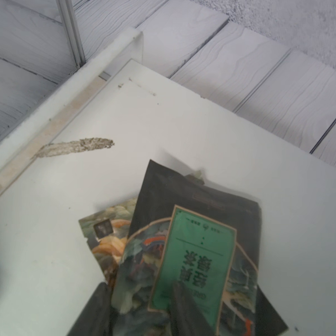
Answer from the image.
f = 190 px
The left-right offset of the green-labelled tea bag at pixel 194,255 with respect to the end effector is 0.025 metres right.
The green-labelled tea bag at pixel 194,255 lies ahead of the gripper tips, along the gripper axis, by 0.006 metres.
